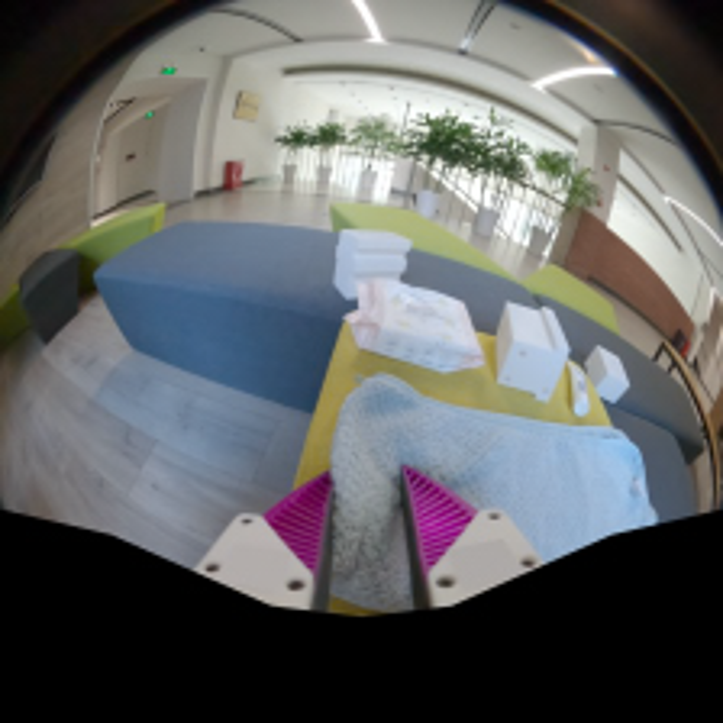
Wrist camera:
**Question:** Looking at the picture, what's the actual width of the white cloth @ <424, 327> (millimetres)? Roughly is fine. Leave out the unit.
**Answer:** 141

